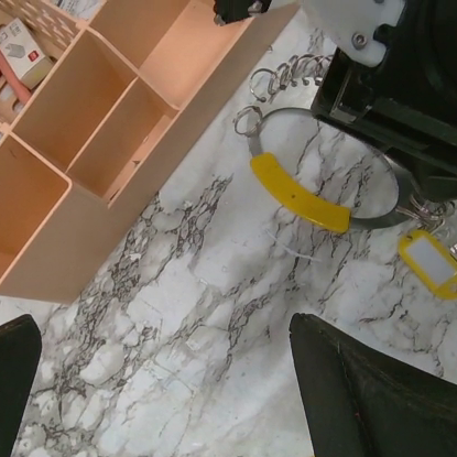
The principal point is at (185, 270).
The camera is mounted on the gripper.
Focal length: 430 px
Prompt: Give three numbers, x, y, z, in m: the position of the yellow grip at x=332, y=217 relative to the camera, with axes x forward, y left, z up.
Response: (0.284, -0.097, 0.035)

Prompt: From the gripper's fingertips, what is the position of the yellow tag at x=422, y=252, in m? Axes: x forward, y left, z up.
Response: (0.119, -0.155, 0.029)

